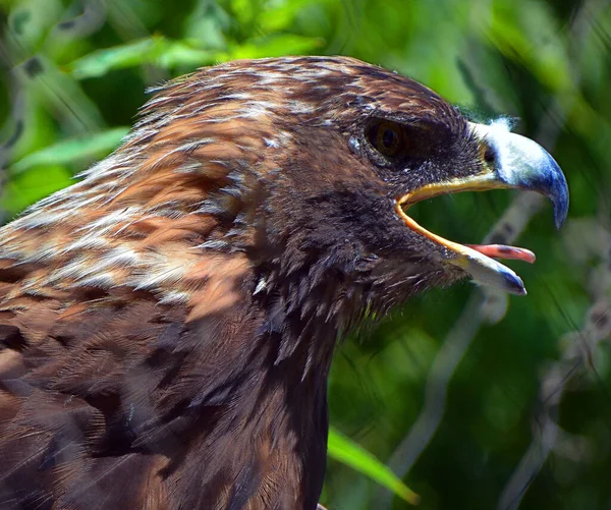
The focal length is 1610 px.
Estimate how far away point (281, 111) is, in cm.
63.4
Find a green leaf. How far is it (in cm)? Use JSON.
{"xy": [142, 56], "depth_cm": 71.3}
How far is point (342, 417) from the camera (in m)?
0.94
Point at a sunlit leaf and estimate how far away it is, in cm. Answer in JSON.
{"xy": [72, 150], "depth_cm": 70.7}
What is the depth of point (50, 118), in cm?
76.1
